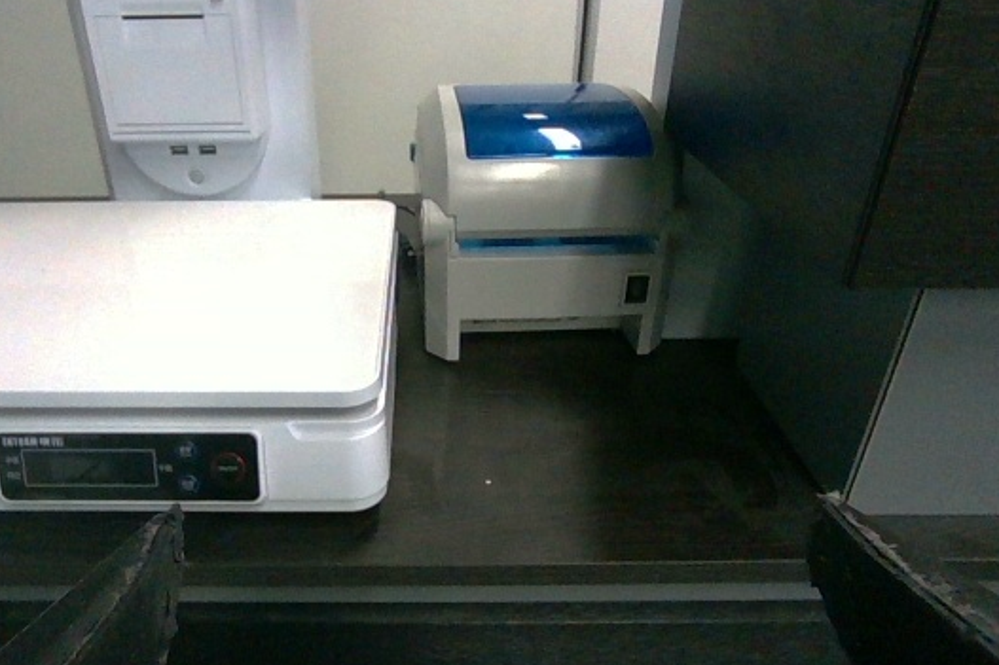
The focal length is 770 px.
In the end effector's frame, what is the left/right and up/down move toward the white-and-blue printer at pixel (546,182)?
7.0 cm to the right and 7.8 cm down
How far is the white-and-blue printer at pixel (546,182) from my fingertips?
Approx. 42.6 cm
